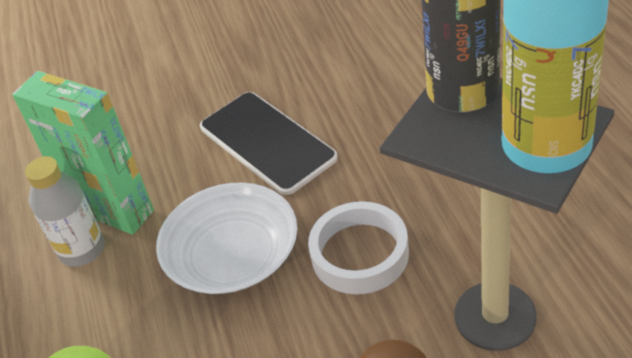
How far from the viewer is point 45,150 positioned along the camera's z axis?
91.3 centimetres

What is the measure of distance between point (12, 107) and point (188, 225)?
336mm

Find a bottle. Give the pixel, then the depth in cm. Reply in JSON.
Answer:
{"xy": [63, 213], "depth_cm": 87.4}

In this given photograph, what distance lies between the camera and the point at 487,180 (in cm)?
61.8

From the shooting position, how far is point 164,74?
3.684ft

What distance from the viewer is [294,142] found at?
996 millimetres

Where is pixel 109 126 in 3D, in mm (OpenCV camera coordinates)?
(-194, -49, 865)

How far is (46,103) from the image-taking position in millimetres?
849

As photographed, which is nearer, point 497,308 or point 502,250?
point 502,250

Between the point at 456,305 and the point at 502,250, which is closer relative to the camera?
the point at 502,250

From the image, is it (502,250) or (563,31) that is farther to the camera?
(502,250)

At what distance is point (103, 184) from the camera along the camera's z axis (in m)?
0.900

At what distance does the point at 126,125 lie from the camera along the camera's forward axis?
1.066 m

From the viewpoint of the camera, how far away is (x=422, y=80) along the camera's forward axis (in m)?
1.050

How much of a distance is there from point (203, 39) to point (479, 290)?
1.697 ft

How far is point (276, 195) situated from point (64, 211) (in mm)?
204

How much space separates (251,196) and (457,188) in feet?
0.683

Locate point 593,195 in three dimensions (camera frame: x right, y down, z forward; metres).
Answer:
(0.271, 0.016, 0.900)

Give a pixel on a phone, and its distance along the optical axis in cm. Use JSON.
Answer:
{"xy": [269, 142], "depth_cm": 100.2}
